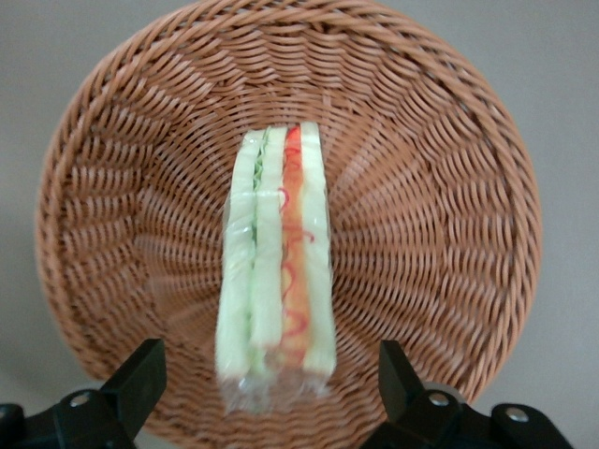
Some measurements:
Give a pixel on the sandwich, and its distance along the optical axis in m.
column 276, row 271, 0.155 m
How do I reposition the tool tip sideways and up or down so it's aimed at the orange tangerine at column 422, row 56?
I don't see the orange tangerine anywhere in the frame.
